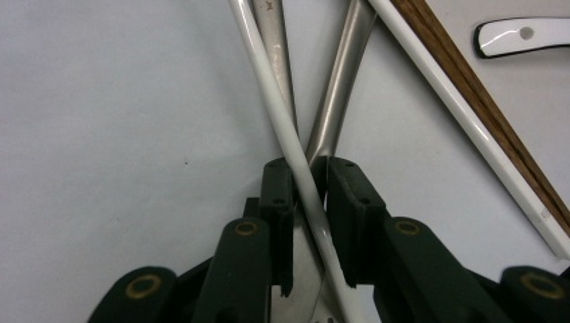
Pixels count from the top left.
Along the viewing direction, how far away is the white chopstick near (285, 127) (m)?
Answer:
about 0.097 m
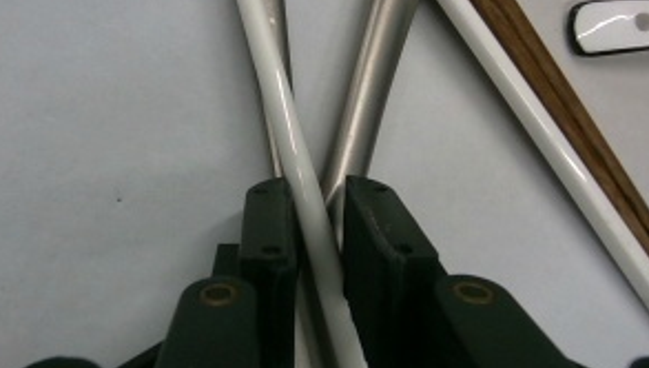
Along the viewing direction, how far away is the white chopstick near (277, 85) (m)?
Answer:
about 0.115 m
